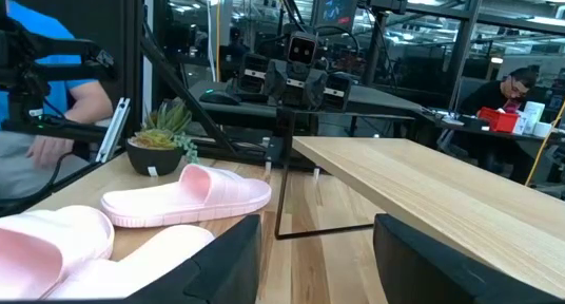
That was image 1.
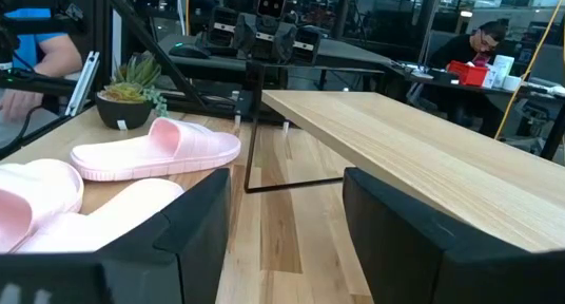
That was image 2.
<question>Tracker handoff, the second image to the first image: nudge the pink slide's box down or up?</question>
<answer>down</answer>
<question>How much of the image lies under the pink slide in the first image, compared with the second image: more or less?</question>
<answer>less</answer>
